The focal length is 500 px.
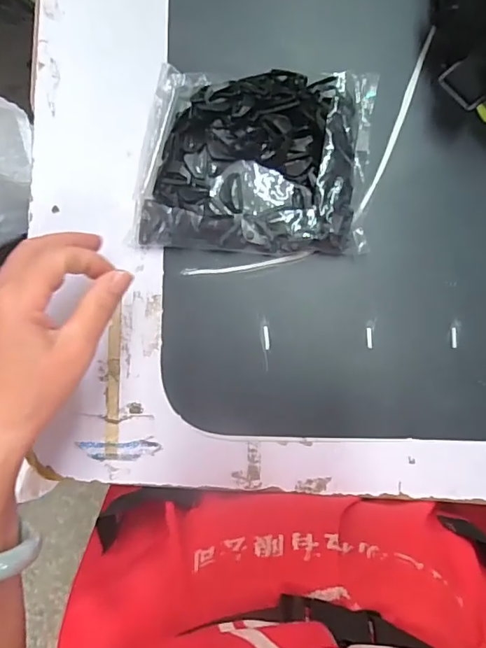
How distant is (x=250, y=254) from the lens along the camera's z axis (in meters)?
0.39

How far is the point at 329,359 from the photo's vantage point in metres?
0.39

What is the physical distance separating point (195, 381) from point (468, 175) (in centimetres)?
26.4

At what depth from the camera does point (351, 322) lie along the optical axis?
388 mm

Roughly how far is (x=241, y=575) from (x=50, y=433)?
18.9cm

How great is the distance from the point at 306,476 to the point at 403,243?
19.2 centimetres

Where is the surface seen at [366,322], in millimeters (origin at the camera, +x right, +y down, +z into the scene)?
(95, -1, 387)

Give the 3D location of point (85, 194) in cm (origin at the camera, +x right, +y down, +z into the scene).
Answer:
(-12.7, -10.5, 40.5)

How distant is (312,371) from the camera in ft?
1.28

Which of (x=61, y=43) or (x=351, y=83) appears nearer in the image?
(x=351, y=83)

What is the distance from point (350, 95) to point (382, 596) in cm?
33.9

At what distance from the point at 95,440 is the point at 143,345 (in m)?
0.08

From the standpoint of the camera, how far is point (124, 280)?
0.31 m

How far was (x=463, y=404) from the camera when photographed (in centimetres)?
38.0

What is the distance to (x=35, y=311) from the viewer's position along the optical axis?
10.86 inches

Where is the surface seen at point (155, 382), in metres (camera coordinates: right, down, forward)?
(-0.069, 0.046, 0.395)

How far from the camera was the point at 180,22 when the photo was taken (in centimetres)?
41.4

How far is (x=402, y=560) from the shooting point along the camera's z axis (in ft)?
1.03

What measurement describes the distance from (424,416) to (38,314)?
11.08 inches
